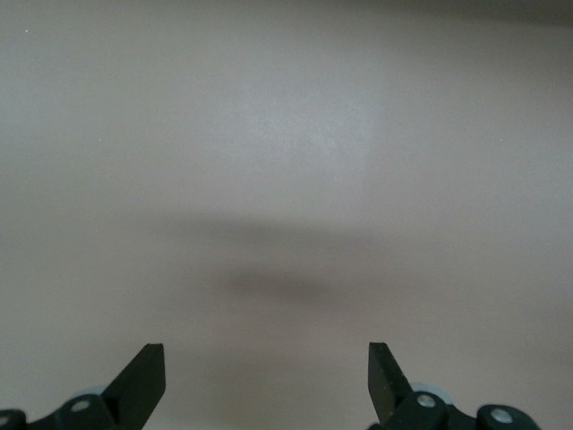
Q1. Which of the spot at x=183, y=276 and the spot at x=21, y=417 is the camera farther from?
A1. the spot at x=183, y=276

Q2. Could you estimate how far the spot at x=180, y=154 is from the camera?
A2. ~48.8 cm

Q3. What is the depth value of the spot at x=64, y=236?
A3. ~50.5 cm

